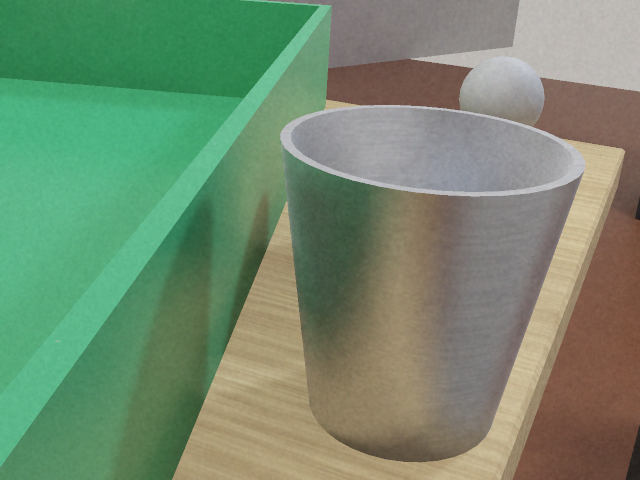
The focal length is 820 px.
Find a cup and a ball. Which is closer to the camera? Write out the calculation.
Cup: pixel (418, 266), depth ~ 20.6 cm
Ball: pixel (503, 90), depth ~ 52.9 cm
Depths: 20.6 < 52.9
Closer: cup
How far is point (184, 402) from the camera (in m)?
0.23
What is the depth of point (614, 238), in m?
2.42
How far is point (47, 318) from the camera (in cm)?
30.1
